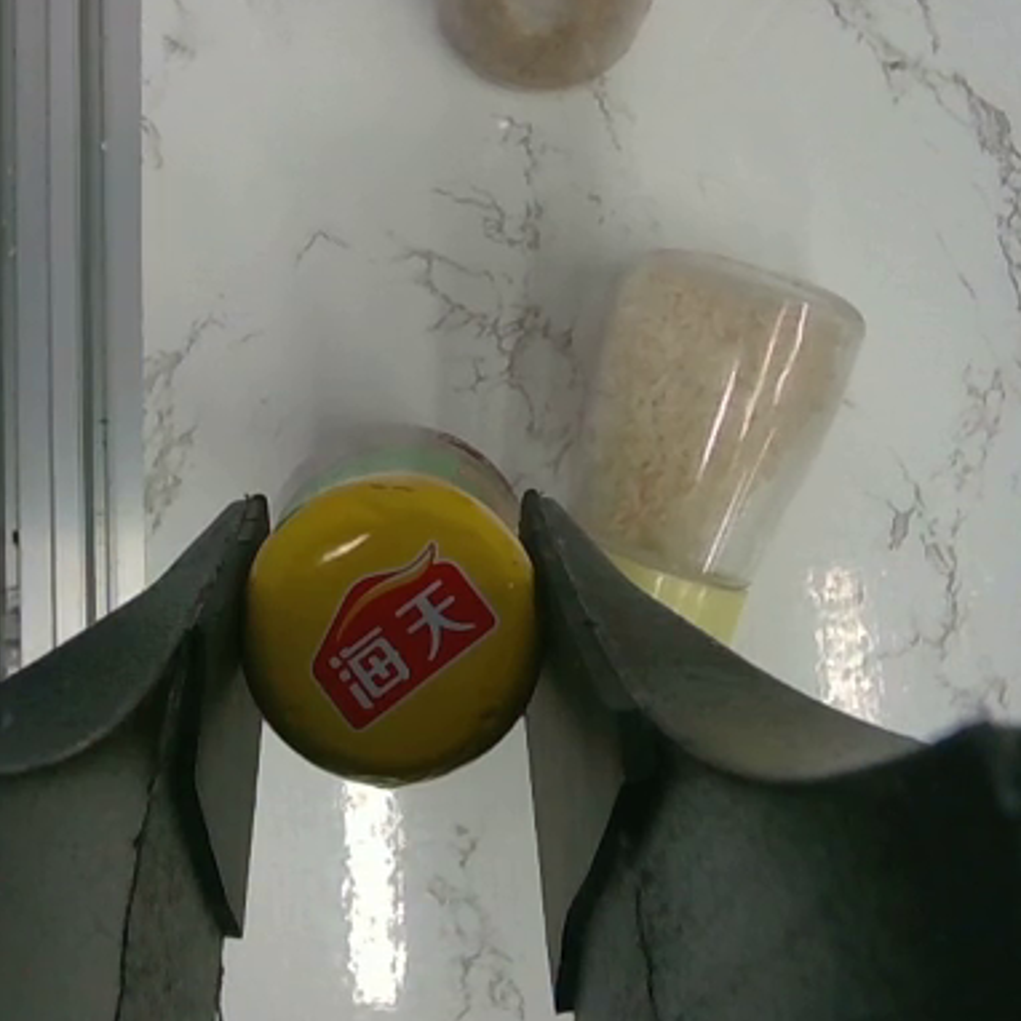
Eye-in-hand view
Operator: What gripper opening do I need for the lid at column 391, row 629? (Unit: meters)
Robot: 0.031 m
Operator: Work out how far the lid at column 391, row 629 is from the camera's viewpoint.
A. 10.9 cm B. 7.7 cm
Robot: A.
